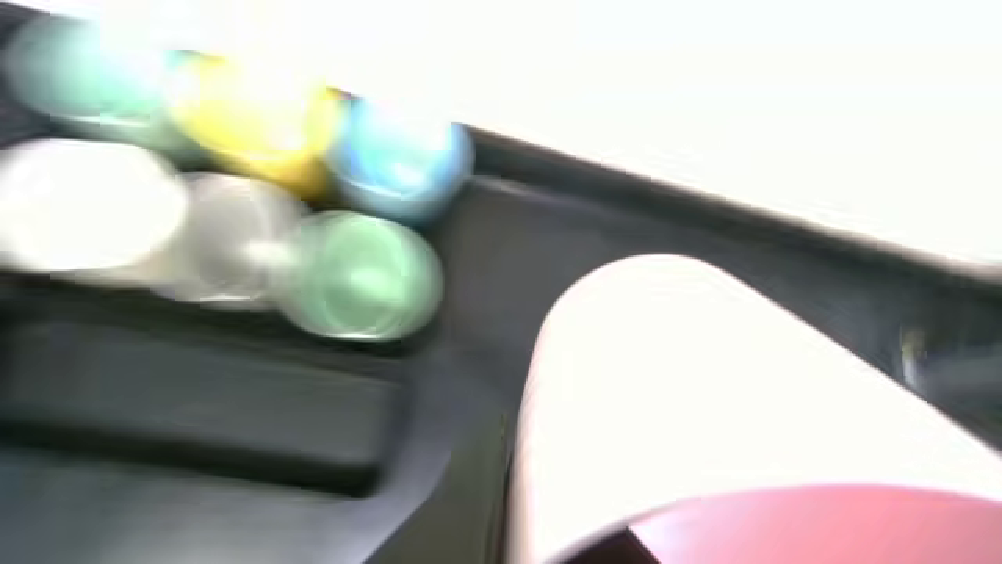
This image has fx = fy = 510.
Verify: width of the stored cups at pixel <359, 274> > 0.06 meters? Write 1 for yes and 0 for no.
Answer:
1
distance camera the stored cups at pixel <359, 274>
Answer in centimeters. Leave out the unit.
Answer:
32.1
